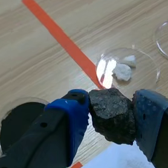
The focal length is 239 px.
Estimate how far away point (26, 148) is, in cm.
8.7
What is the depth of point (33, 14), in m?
0.428
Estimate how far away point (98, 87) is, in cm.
34.3
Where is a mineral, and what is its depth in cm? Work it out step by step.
Pixel: (110, 109)
Edge pixels: (109, 88), (115, 142)
Apparent size = √((115 − 109)² + (142 − 88)²) = 54 px
Physical size ≈ 3.6 cm
Distance = focal length × physical size / apparent size = 239 × 3.6 / 54 = 15.9 cm
